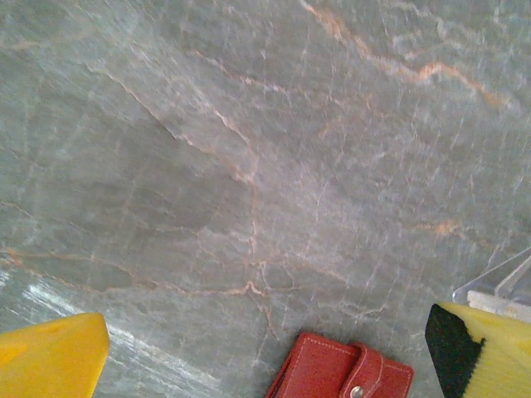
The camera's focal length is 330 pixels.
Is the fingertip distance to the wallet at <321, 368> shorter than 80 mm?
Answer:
No
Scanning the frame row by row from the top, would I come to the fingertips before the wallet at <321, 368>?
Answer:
Yes
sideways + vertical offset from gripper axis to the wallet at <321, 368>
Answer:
Right by 37 mm, then down by 121 mm
